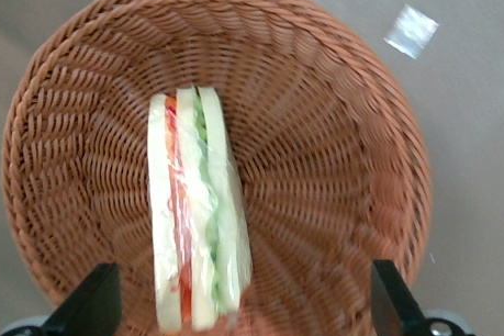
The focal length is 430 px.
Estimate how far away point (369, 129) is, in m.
0.290
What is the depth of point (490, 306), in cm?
33.8
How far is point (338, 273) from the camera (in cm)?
32.0
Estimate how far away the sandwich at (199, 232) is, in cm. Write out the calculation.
Actual size ≈ 14.9 cm
Opposite edges: (192, 88), (205, 330)
Apparent size = √((205 − 192)² + (330 − 88)²) = 242 px
Depth = focal length × actual size ÷ apparent size = 430 × 14.9 ÷ 242 = 26.5 cm
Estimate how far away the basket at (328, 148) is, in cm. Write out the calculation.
Actual size ≈ 28.8 cm
Opposite edges: (3, 171), (428, 171)
Apparent size = 428 − 3 = 425 px
Depth = focal length × actual size ÷ apparent size = 430 × 28.8 ÷ 425 = 29.1 cm
